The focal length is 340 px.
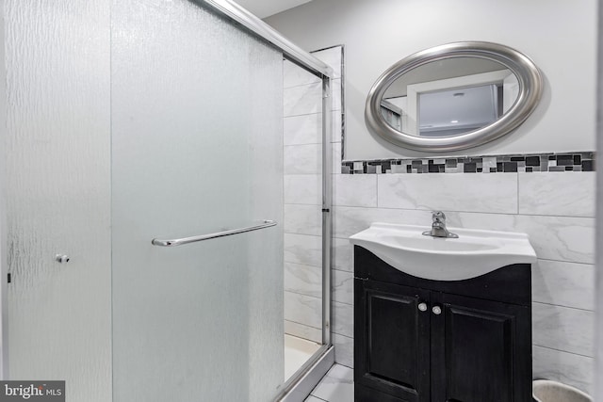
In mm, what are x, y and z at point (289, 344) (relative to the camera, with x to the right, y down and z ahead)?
(-72, 879, 2074)

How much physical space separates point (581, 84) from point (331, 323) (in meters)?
1.70

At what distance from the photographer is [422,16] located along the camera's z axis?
5.66 ft

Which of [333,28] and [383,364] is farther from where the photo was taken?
[333,28]

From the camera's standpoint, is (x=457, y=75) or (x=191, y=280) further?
(x=457, y=75)

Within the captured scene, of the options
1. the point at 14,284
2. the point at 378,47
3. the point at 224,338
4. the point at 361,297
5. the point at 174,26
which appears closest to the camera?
the point at 14,284

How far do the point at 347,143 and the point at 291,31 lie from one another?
834mm

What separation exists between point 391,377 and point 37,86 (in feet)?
5.31

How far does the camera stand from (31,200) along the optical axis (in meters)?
0.79

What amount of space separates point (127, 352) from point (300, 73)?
5.22 feet

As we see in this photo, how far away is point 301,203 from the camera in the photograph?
207 cm

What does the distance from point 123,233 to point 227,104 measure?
61 cm

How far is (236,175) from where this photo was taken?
136 centimetres

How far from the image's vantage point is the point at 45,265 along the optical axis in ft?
2.69

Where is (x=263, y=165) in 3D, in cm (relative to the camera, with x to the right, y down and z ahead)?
(-17, -16, 150)

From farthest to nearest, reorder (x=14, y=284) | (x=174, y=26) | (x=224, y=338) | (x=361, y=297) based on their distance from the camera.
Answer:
(x=361, y=297)
(x=224, y=338)
(x=174, y=26)
(x=14, y=284)

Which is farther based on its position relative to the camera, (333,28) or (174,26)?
(333,28)

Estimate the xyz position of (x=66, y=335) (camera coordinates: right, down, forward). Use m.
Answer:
(-0.60, 0.34, 0.86)

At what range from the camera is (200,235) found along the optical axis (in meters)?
1.18

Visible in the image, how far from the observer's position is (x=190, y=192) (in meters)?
1.16

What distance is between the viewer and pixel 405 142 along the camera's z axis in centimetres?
176

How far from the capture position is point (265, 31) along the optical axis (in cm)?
145

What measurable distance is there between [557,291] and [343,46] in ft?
5.35
